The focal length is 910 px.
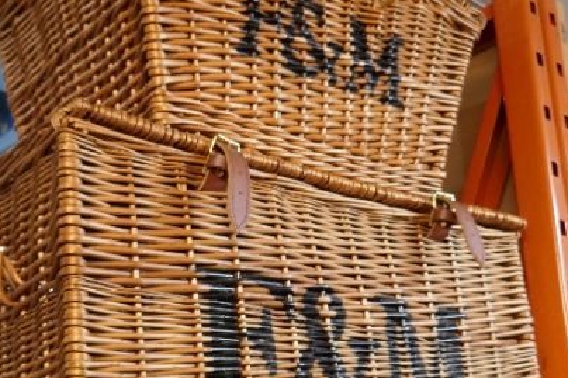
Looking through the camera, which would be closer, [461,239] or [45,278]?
[45,278]

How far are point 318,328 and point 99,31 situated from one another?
1.22 feet

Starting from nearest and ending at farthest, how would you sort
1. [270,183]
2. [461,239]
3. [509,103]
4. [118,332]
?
[118,332] → [270,183] → [461,239] → [509,103]

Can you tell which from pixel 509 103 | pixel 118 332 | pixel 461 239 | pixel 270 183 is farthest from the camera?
pixel 509 103

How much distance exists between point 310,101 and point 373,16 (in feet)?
0.49

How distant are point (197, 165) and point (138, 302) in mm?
140

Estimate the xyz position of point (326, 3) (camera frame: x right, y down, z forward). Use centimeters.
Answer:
(5, -20, 98)

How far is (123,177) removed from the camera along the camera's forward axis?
0.75 m

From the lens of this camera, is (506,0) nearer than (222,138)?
No

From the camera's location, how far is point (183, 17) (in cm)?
86

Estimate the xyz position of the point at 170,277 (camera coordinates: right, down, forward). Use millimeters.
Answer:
(-93, 73, 744)

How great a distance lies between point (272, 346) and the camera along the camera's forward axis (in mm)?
777

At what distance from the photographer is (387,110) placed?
1019 mm

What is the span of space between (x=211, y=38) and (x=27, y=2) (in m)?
0.30

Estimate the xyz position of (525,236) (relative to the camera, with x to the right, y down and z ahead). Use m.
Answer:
(0.29, 0.06, 1.12)

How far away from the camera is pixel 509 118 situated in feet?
3.87

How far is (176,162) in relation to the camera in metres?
0.79

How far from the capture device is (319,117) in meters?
0.95

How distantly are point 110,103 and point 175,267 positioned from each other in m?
0.22

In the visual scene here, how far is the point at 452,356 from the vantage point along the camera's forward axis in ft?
3.05

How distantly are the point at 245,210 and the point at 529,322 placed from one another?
420 millimetres

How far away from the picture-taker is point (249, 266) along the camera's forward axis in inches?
31.1

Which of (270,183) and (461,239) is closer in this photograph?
(270,183)
